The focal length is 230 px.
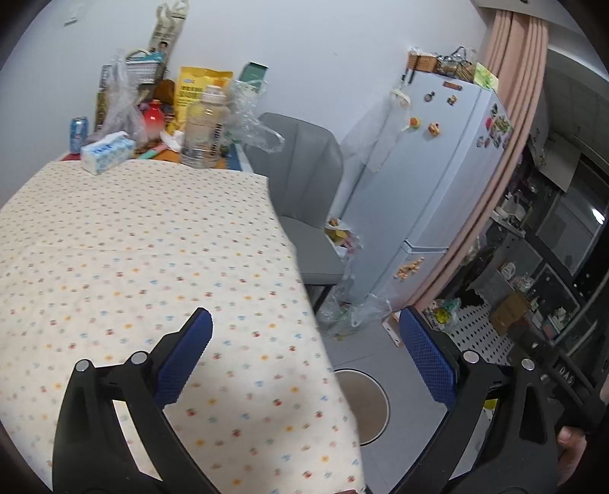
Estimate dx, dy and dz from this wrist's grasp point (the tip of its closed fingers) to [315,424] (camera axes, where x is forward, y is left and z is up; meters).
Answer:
(0.059, -0.012, -0.153)

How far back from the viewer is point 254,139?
0.63 m

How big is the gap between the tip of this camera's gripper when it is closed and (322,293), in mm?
916

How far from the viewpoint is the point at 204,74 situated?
586mm

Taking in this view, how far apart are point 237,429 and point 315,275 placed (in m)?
0.73

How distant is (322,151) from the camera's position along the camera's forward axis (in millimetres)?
1039

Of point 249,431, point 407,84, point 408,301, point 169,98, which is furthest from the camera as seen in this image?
point 408,301

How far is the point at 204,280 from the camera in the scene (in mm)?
295

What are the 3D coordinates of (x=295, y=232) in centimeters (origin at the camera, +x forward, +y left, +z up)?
(105.2, 3.8, 5.0)

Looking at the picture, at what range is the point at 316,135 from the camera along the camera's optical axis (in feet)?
3.37

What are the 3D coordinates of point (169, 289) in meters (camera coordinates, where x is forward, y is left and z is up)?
(0.259, 0.172, -0.059)

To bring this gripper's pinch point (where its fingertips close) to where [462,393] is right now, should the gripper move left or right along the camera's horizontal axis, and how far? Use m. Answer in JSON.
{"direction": "right", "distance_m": 0.049}

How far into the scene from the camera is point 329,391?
0.749 ft

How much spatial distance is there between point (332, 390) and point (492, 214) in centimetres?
168.9

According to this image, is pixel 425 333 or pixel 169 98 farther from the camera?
pixel 169 98

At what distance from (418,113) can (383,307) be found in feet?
3.24

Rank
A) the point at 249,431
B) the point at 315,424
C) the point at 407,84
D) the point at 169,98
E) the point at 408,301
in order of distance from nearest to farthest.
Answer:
the point at 249,431
the point at 315,424
the point at 169,98
the point at 407,84
the point at 408,301

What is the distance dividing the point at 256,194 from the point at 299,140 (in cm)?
58.2

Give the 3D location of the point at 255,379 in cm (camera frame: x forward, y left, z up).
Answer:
(21.4, 5.2, -14.3)

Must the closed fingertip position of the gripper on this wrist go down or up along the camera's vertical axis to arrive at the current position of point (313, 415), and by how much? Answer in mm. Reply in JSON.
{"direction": "down", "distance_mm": 147}

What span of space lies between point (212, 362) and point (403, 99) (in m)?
1.29

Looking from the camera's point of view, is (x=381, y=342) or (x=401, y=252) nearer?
(x=401, y=252)

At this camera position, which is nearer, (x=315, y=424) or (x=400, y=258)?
(x=315, y=424)

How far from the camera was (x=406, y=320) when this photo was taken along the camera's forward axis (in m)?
0.10

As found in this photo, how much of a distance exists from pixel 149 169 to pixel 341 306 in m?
1.03

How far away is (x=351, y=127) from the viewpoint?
44.19 inches

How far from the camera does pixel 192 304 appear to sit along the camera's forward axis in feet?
0.85
